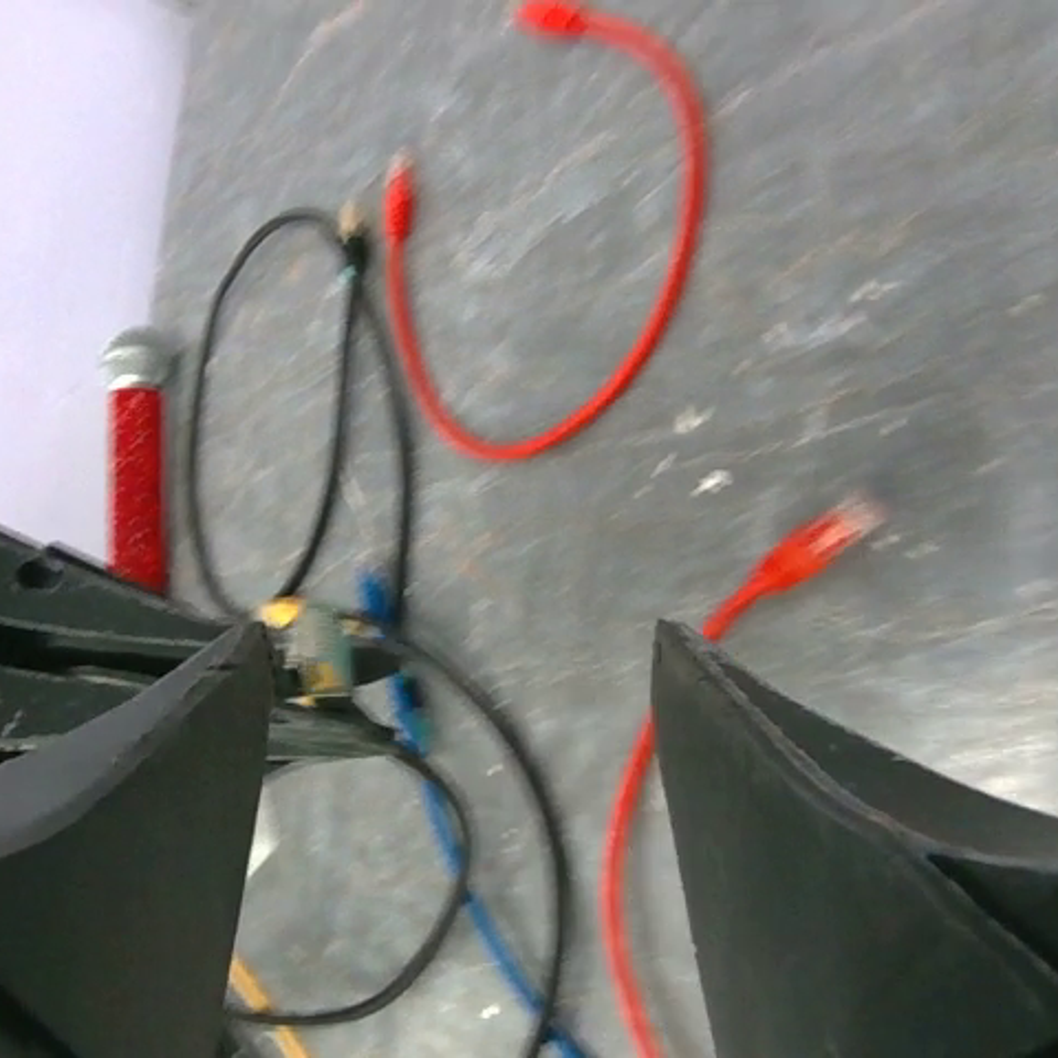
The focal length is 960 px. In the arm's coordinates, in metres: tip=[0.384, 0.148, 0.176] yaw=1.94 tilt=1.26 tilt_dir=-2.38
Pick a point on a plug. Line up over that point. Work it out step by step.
Plug: at (316, 649)
Where the gripper would land: (949, 670)
Error right in the picture ≈ -0.042 m
Error up in the picture ≈ 0.000 m
Picture right, in the arm's axes = (cos(yaw), sin(yaw)) = (cos(1.94), sin(1.94)) = (-0.361, 0.933)
Picture up, in the arm's axes = (-sin(yaw), cos(yaw)) = (-0.933, -0.361)
Move = error right * picture right + error up * picture up = -0.042 * (-0.361, 0.933) + 0.000 * (-0.933, -0.361) = (0.015, -0.039) m
Target = tip + move = (0.384, 0.148) + (0.015, -0.039) = (0.399, 0.109) m
Length of the move = sqrt(0.015^2 + (-0.039)^2) = 0.042 m
Lined up before moving (within 0.02 m)? 0.042 >= 0.02, so no
